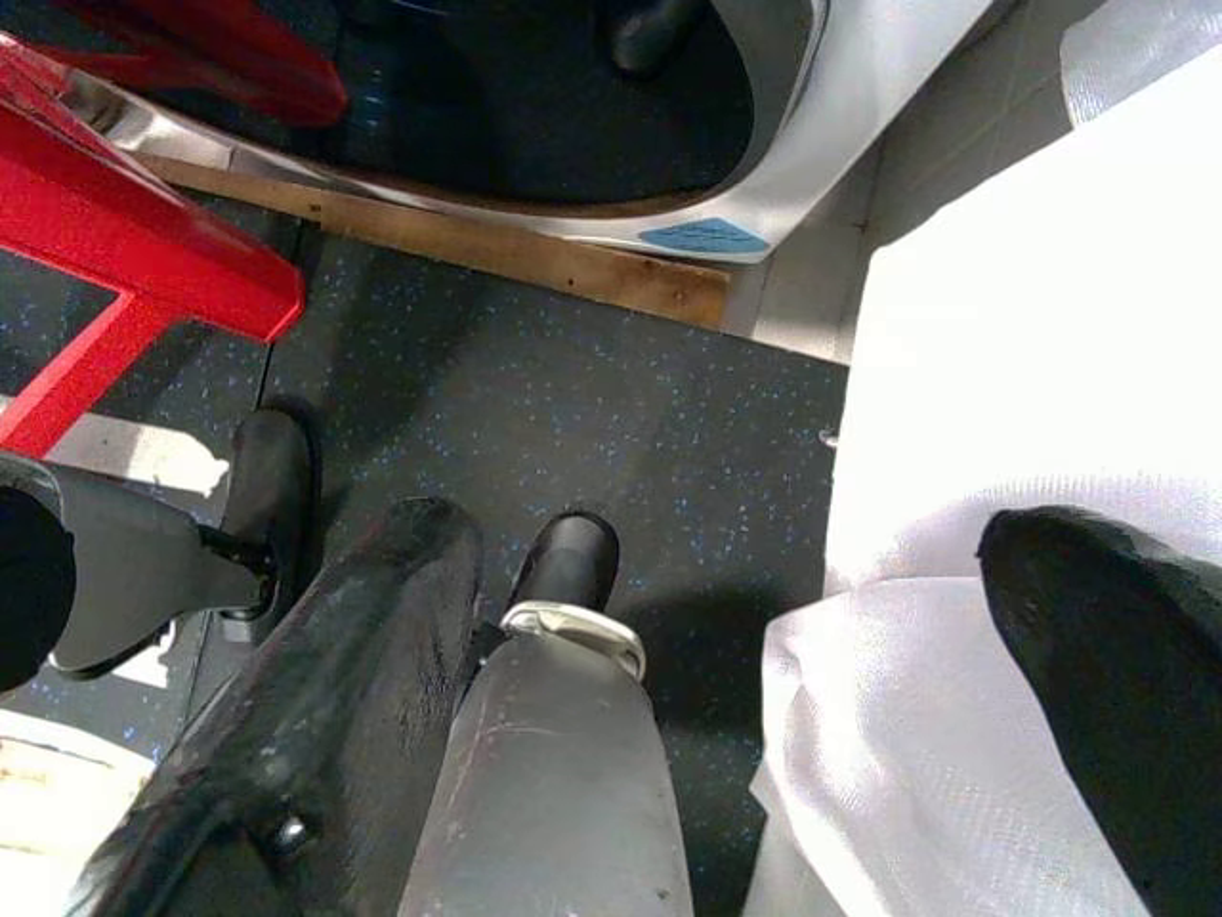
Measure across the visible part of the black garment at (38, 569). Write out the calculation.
Actual size ≈ 6.5 cm
Opposite edges: (38, 503), (38, 671)
Size in the image = 671 - 503 = 168 px
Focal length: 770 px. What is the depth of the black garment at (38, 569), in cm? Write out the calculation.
Depth = focal length · actual size / size in the image = 770 · 6.5 / 168 = 29.8 cm
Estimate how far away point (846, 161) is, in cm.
41.7
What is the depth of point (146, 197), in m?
0.469
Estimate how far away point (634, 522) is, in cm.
63.1
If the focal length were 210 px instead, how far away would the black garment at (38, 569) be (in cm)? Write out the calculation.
Depth = focal length · actual size / size in the image = 210 · 6.5 / 168 = 8.1 cm
